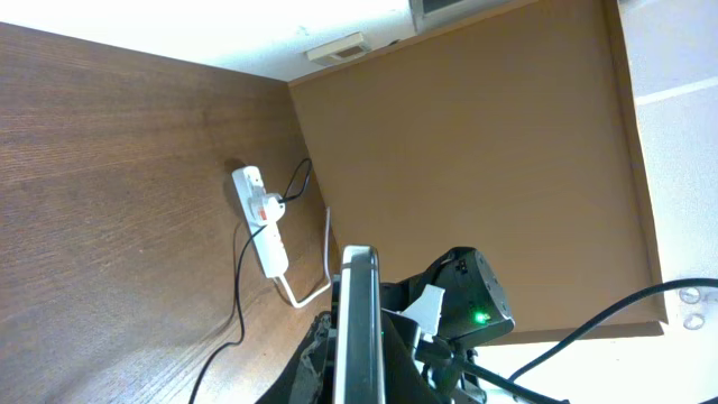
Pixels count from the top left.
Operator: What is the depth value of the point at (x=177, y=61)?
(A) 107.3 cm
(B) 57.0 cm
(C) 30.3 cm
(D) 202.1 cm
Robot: B
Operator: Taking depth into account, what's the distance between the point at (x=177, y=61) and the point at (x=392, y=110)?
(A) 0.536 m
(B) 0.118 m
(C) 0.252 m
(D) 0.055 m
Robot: A
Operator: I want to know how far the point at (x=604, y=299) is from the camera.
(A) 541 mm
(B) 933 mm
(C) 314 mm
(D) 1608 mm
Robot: B
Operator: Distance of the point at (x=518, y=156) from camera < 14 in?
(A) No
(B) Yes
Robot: A
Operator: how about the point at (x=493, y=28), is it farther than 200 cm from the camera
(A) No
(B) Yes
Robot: A
